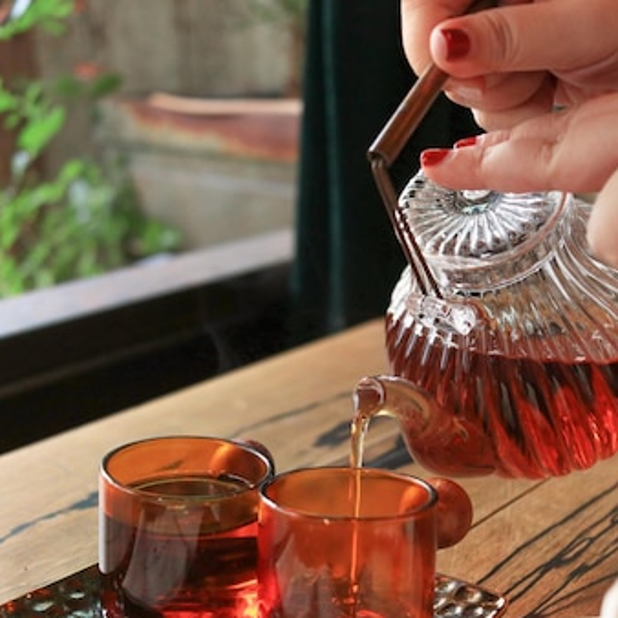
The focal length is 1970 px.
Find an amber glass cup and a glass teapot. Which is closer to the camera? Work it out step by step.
Amber glass cup: pixel (351, 567), depth ≈ 72.3 cm
Glass teapot: pixel (509, 328), depth ≈ 81.9 cm
Depths: 72.3 < 81.9
Closer: amber glass cup
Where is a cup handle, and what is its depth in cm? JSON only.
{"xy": [452, 512], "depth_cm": 77.4}
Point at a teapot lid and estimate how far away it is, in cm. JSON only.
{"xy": [474, 220], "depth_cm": 83.3}
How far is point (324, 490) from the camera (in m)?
0.767
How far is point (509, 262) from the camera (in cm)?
82.0
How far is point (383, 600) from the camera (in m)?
0.731
